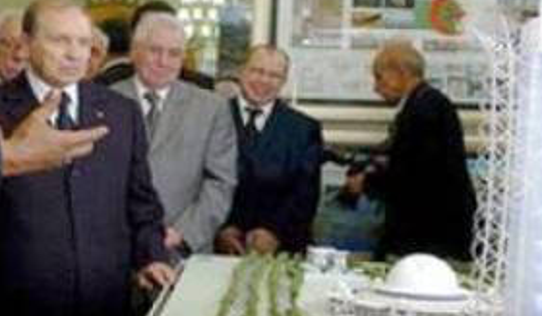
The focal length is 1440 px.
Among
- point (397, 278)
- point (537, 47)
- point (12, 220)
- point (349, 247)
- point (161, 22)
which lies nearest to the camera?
point (537, 47)

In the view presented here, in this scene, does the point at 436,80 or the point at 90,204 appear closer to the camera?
the point at 90,204

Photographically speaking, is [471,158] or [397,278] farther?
[471,158]

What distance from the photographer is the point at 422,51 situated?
6806 mm

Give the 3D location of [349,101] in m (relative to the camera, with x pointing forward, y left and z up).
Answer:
(6.84, -0.37, 0.27)

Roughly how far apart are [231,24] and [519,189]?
1002 centimetres

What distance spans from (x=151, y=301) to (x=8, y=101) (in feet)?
2.34

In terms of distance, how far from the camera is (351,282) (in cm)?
397

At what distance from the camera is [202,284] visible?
3998mm

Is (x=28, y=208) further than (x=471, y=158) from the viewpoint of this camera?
No

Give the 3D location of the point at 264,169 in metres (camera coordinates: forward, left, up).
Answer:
(5.80, 0.03, -0.05)

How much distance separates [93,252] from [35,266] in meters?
0.18

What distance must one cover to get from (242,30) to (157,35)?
20.6 ft

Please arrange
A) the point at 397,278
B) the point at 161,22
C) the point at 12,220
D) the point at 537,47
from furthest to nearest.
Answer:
the point at 161,22
the point at 12,220
the point at 397,278
the point at 537,47

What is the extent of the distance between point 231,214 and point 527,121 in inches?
146

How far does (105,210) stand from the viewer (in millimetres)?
4110

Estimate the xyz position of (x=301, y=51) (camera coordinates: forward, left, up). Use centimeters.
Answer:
(688, -14, 51)

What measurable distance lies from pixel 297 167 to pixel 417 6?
1381 millimetres

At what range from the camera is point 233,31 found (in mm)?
11704

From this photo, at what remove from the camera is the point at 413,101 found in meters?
5.84

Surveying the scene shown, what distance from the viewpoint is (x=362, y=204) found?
6.61 m

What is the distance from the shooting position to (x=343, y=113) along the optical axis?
6792mm

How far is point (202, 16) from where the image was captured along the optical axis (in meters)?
21.9
